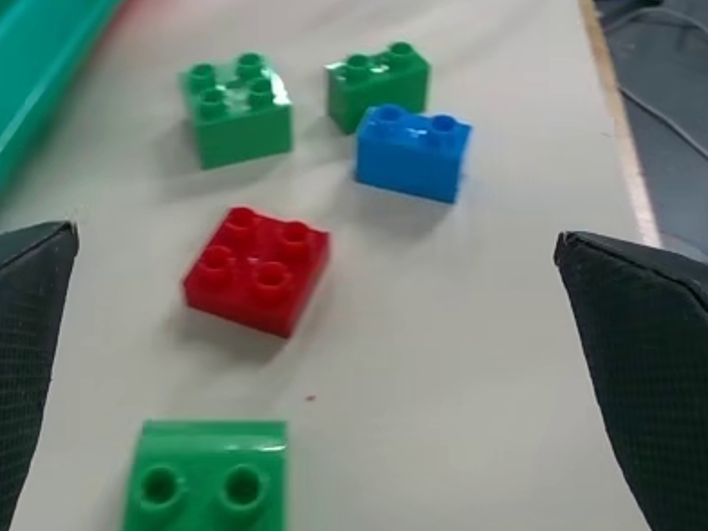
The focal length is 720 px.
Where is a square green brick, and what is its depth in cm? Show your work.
Location: (237, 103)
Endpoints: (189, 119), (286, 99)
Apparent size = √((286 − 189)² + (119 − 99)²) = 99 px
Real size ≈ 3.2 cm
Distance = focal length × real size / apparent size = 720 × 3.2 / 99 = 23.3 cm
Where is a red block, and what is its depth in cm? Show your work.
Location: (257, 271)
Endpoints: (205, 251), (313, 287)
Apparent size = √((313 − 205)² + (287 − 251)²) = 114 px
Real size ≈ 3.1 cm
Distance = focal length × real size / apparent size = 720 × 3.1 / 114 = 19.6 cm
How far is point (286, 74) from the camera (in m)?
0.278
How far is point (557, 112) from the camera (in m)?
0.251
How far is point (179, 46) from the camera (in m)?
0.301
